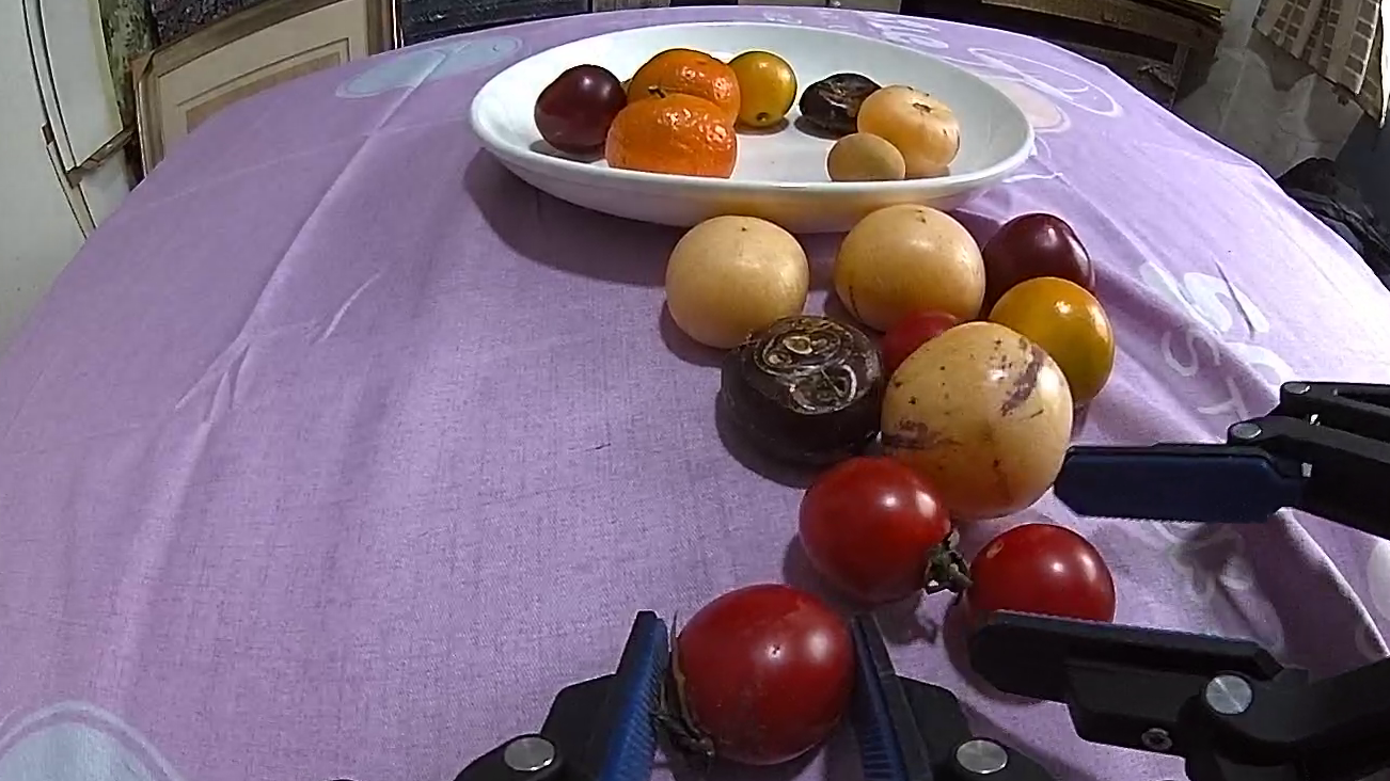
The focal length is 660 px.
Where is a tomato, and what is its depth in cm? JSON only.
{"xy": [763, 673], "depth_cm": 9.8}
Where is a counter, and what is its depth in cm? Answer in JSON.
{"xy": [329, 433], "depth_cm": 16.3}
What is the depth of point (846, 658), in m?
0.107
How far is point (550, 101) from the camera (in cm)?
23.5
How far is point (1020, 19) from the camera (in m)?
1.098
